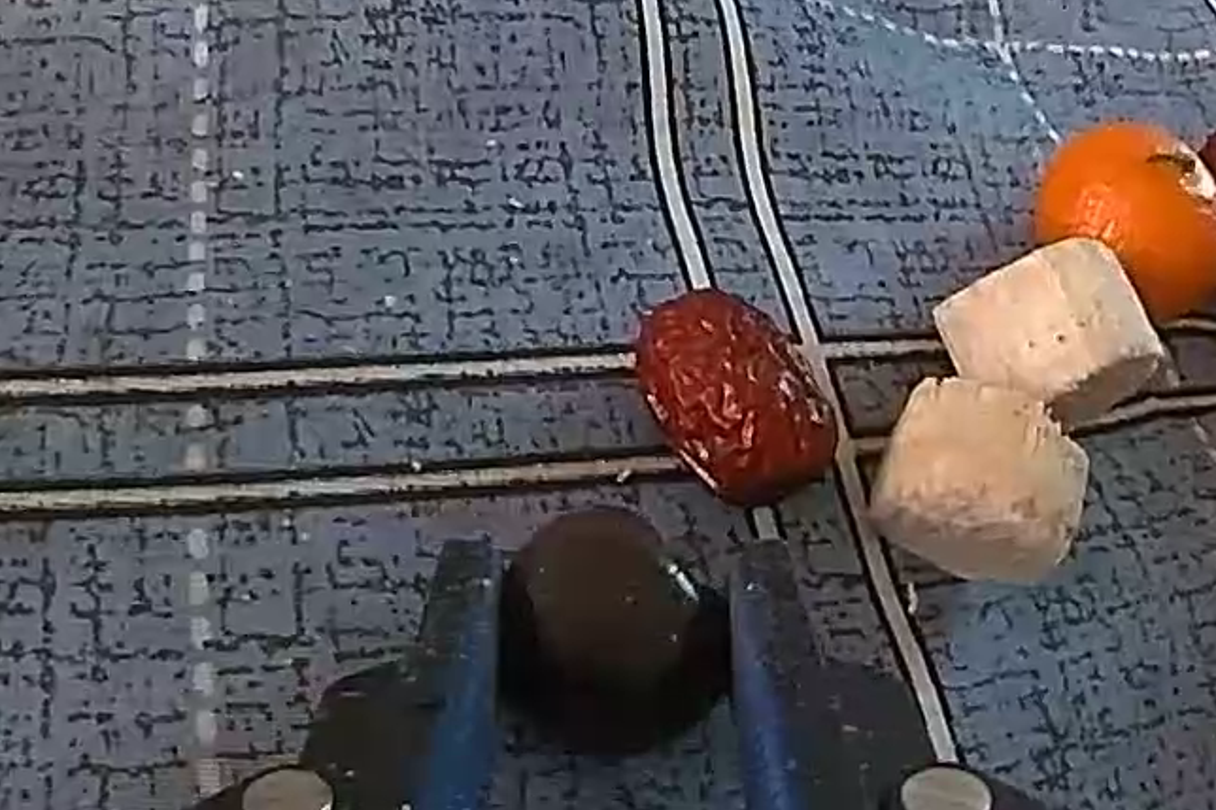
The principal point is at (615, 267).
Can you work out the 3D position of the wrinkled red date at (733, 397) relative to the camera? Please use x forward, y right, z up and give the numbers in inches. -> (5.5, 0.6, -0.6)
